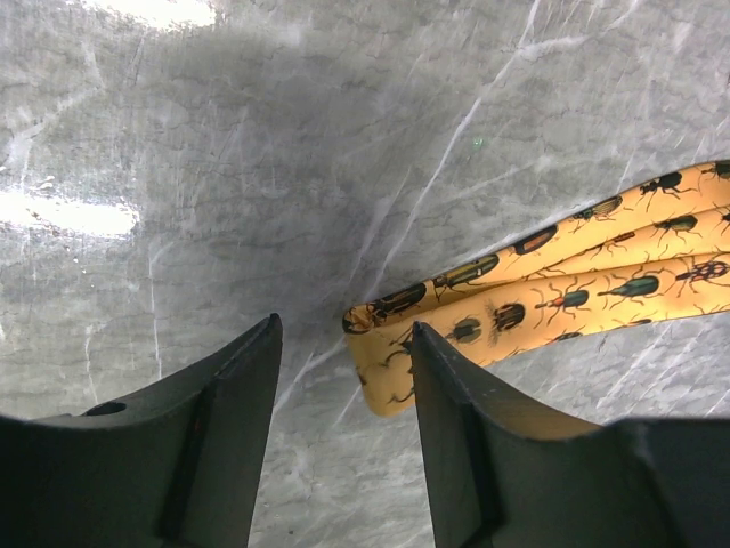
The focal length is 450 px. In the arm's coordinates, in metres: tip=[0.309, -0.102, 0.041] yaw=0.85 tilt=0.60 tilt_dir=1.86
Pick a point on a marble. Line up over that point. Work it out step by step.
Marble: at (219, 164)
Spot straight below the gripper: (322, 293)
Error right in the image ≈ -0.033 m
Error up in the image ≈ 0.051 m
Image right, in the arm's axes = (cos(yaw), sin(yaw)) = (cos(0.85), sin(0.85)) = (0.660, 0.751)
Image up, in the arm's axes = (-sin(yaw), cos(yaw)) = (-0.751, 0.660)
Move = error right × image right + error up × image up = -0.033 × (0.660, 0.751) + 0.051 × (-0.751, 0.660) = (-0.060, 0.009) m
Goal = tip + move = (0.309, -0.102) + (-0.060, 0.009) = (0.249, -0.093) m
Distance to move = √((-0.060)² + 0.009²) = 0.061 m
Lined up to begin with (within 0.02 m)? 0.061 ≥ 0.02, so no
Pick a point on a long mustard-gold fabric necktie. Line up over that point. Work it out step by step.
Long mustard-gold fabric necktie: at (642, 257)
Spot straight below the gripper: (322, 293)
Error right in the image ≈ 0.157 m
Error up in the image ≈ 0.002 m
Image right, in the arm's axes = (cos(yaw), sin(yaw)) = (cos(0.85), sin(0.85)) = (0.660, 0.751)
Image up, in the arm's axes = (-sin(yaw), cos(yaw)) = (-0.751, 0.660)
Move = error right × image right + error up × image up = 0.157 × (0.660, 0.751) + 0.002 × (-0.751, 0.660) = (0.102, 0.119) m
Goal = tip + move = (0.309, -0.102) + (0.102, 0.119) = (0.411, 0.017) m
Distance to move = √(0.102² + 0.119²) = 0.157 m
Lined up to begin with (within 0.02 m)? 0.157 ≥ 0.02, so no
